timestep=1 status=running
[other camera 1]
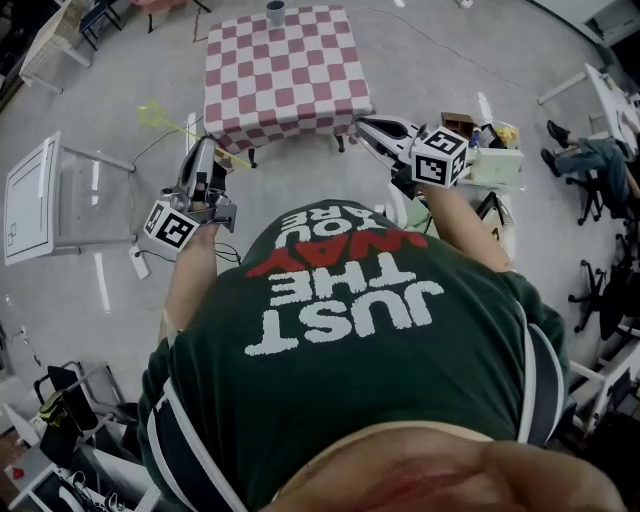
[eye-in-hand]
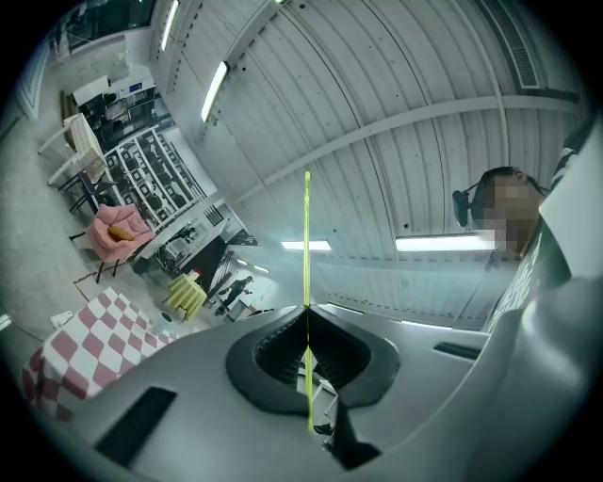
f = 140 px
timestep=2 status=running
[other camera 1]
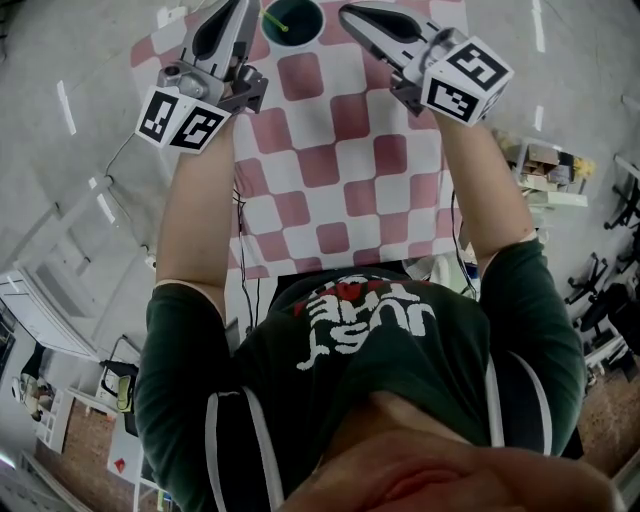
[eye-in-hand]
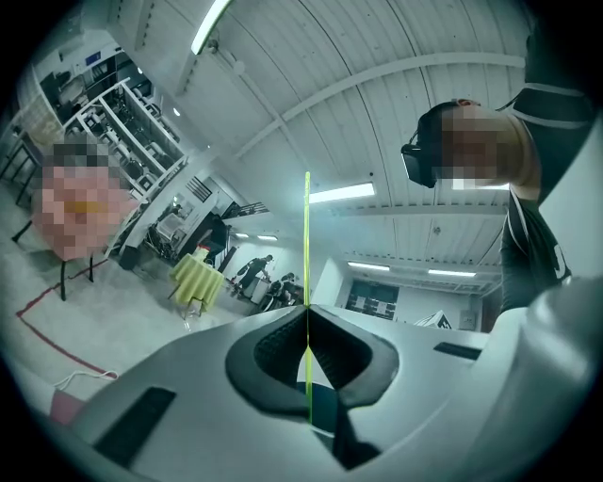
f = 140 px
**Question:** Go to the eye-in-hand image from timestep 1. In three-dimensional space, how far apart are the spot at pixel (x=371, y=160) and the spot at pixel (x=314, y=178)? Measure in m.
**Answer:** 0.86 m

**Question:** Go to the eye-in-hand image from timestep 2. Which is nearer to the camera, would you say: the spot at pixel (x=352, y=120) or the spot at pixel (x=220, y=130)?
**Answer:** Looks like the spot at pixel (x=352, y=120).

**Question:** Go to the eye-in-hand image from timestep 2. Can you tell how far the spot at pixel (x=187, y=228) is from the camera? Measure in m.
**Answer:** I'd estimate 3.91 m.

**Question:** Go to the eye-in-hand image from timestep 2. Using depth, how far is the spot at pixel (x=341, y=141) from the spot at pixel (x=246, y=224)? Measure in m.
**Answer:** roughly 5.36 m

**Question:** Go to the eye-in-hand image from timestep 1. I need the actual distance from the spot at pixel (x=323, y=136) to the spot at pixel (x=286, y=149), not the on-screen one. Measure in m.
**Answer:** approx 0.63 m

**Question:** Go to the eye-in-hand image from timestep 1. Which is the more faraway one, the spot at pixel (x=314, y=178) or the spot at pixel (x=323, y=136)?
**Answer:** The spot at pixel (x=314, y=178), I'd say.

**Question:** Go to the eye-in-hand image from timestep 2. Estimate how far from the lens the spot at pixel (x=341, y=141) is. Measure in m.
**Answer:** It's about 1.74 m away.

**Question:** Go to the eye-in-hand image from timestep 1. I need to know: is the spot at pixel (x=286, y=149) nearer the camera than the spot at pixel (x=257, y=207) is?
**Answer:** yes

